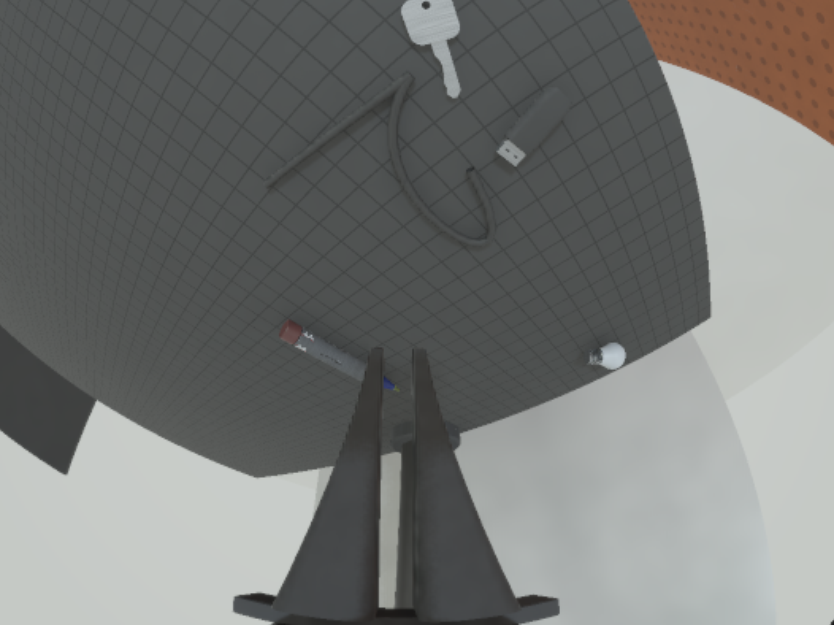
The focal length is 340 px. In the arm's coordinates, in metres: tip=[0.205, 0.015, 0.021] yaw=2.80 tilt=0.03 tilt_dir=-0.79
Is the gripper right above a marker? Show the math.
Marker: at (325, 351)
Going straight down, the gripper lands at: (403, 231)
Gap right in the image ~ -0.060 m
Gap up in the image ~ -0.107 m
Image right, in the arm's axes = (cos(yaw), sin(yaw)) = (cos(2.80), sin(2.80)) = (-0.942, 0.335)
Image up, in the arm's axes = (-sin(yaw), cos(yaw)) = (-0.335, -0.942)
Move = gap right * image right + gap up * image up = -0.060 * (-0.942, 0.335) + (-0.107) * (-0.335, -0.942) = (0.092, 0.081) m
Goal = tip + move = (0.205, 0.015) + (0.092, 0.081) = (0.297, 0.096) m
Length of the move = sqrt(0.092**2 + 0.081**2) = 0.123 m
Lined up (within 0.02 m)? 0.123 >= 0.02, so no
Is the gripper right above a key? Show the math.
Key: at (435, 30)
Going straight down, the gripper lands at: (403, 231)
Gap right in the image ~ 0.012 m
Gap up in the image ~ 0.115 m
Image right, in the arm's axes = (cos(yaw), sin(yaw)) = (cos(2.80), sin(2.80)) = (-0.942, 0.335)
Image up, in the arm's axes = (-sin(yaw), cos(yaw)) = (-0.335, -0.942)
Move = gap right * image right + gap up * image up = 0.012 * (-0.942, 0.335) + 0.115 * (-0.335, -0.942) = (-0.050, -0.104) m
Goal = tip + move = (0.205, 0.015) + (-0.050, -0.104) = (0.155, -0.089) m
Length of the move = sqrt((-0.050)**2 + (-0.104)**2) = 0.115 m
Lined up (within 0.02 m)? 0.115 >= 0.02, so no
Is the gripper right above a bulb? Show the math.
Bulb: at (606, 356)
Going straight down, the gripper lands at: (403, 231)
Gap right in the image ~ 0.184 m
Gap up in the image ~ -0.105 m
Image right, in the arm's axes = (cos(yaw), sin(yaw)) = (cos(2.80), sin(2.80)) = (-0.942, 0.335)
Image up, in the arm's axes = (-sin(yaw), cos(yaw)) = (-0.335, -0.942)
Move = gap right * image right + gap up * image up = 0.184 * (-0.942, 0.335) + (-0.105) * (-0.335, -0.942) = (-0.138, 0.161) m
Goal = tip + move = (0.205, 0.015) + (-0.138, 0.161) = (0.067, 0.176) m
Length of the move = sqrt((-0.138)**2 + 0.161**2) = 0.212 m
Lined up (within 0.02 m)? 0.212 >= 0.02, so no
